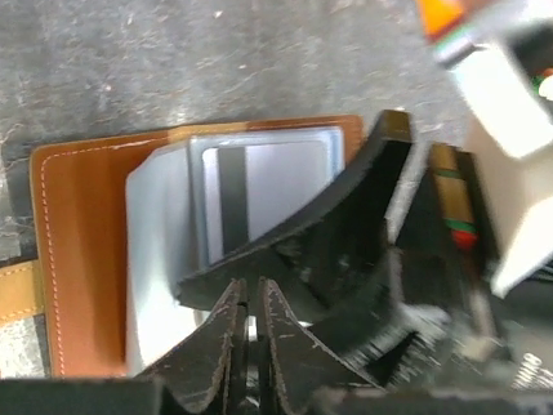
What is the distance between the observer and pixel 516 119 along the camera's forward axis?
10.9 centimetres

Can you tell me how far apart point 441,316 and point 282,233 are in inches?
3.42

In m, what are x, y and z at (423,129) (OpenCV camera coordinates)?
(0.105, -0.056, 0.369)

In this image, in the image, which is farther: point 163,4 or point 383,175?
point 163,4

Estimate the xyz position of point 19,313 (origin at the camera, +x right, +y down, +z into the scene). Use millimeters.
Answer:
(-93, 38, 177)

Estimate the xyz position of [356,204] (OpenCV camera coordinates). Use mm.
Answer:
(28, -1, 178)

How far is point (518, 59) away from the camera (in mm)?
101

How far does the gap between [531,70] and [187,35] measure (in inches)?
5.89

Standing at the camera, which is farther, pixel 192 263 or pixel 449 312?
pixel 192 263

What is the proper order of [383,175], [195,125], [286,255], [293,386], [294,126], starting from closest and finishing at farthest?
1. [293,386]
2. [383,175]
3. [286,255]
4. [195,125]
5. [294,126]

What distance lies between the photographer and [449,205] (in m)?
0.140

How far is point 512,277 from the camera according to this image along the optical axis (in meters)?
0.129

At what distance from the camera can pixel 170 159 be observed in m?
0.213

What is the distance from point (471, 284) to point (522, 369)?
47 mm

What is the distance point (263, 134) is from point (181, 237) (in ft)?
0.206

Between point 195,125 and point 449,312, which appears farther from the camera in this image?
point 195,125

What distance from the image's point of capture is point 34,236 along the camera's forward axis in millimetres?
178

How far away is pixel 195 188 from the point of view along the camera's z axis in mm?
223

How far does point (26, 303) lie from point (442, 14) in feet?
0.530

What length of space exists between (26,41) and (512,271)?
165 mm

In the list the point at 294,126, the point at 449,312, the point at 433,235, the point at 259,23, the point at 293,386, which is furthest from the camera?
the point at 294,126

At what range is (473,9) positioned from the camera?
10.4 centimetres

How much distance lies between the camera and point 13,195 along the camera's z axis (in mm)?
171
